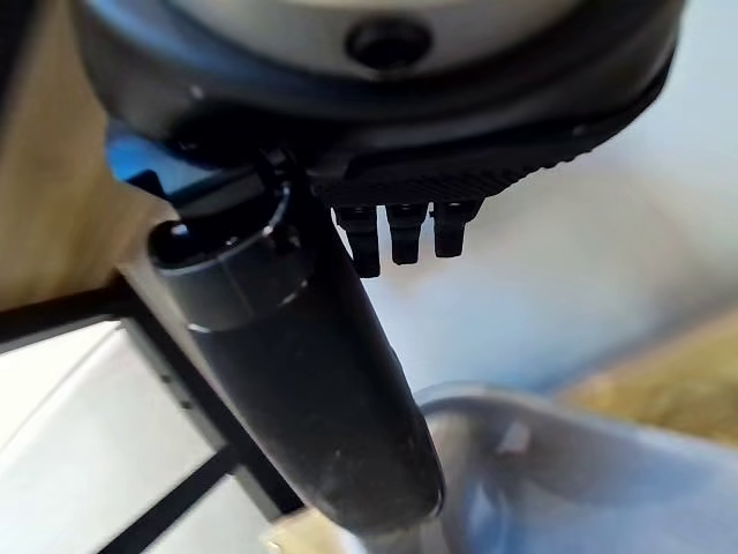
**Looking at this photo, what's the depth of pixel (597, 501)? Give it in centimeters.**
About 14.9 centimeters

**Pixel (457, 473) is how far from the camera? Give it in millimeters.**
About 167 millimeters

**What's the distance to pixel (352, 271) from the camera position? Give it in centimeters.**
About 6.8 centimeters

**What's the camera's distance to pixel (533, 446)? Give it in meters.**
About 0.156 meters

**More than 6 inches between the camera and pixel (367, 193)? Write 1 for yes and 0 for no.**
0

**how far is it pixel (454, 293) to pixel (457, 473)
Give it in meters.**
About 0.098 meters

